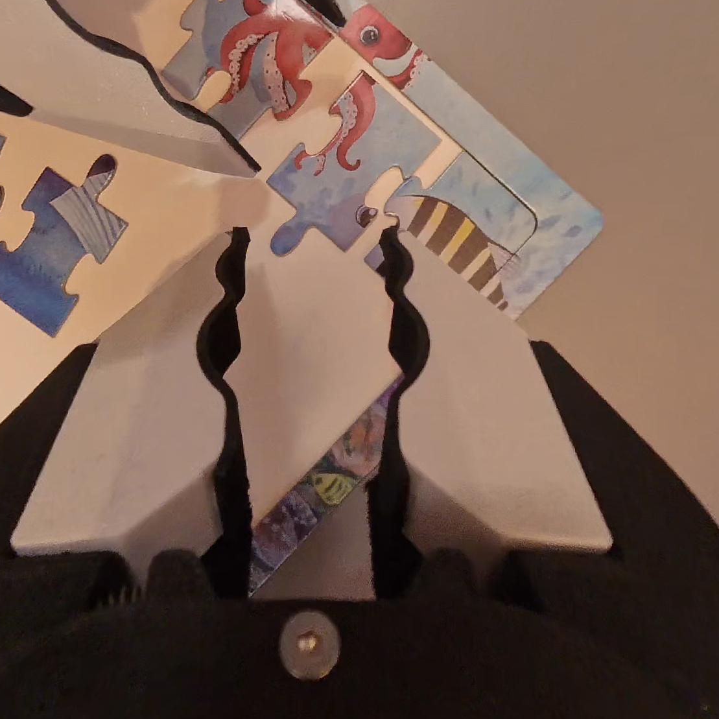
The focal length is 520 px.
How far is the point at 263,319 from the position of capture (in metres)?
0.172

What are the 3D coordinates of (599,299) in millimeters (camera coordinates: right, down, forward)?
(75, -22, 173)

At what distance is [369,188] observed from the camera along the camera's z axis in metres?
0.164

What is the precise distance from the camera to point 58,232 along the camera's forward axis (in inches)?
6.43

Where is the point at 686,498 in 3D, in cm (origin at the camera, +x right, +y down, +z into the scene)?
(4.1, 1.6, 7.4)

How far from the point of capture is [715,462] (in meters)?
0.185

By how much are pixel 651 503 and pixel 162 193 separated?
15.5 centimetres

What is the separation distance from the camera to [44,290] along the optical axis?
0.550ft

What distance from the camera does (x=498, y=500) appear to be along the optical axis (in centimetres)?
7.2

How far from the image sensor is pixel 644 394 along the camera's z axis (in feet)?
0.590

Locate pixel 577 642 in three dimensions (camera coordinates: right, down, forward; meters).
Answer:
(0.020, 0.026, 0.057)

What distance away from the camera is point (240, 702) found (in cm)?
5.0

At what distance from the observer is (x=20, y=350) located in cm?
17.2
